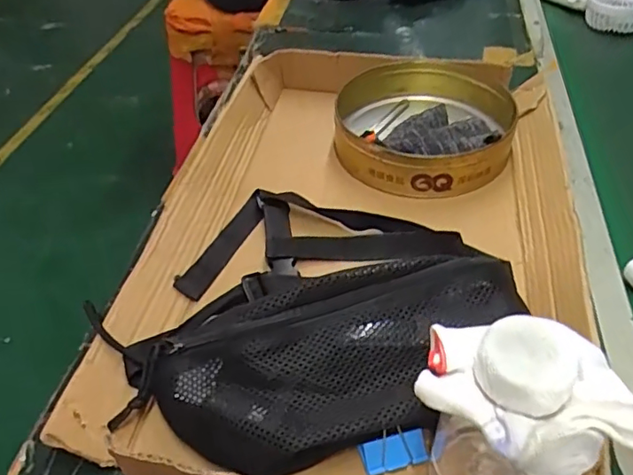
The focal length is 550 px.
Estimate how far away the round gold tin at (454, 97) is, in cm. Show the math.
Edge pixels: (334, 130), (515, 130)
Physical span ≈ 19.7 cm
Span in the image = 515 - 334 = 181 px
Distance from the camera = focal length * physical span / span in the image = 550 * 19.7 / 181 = 59.9 cm
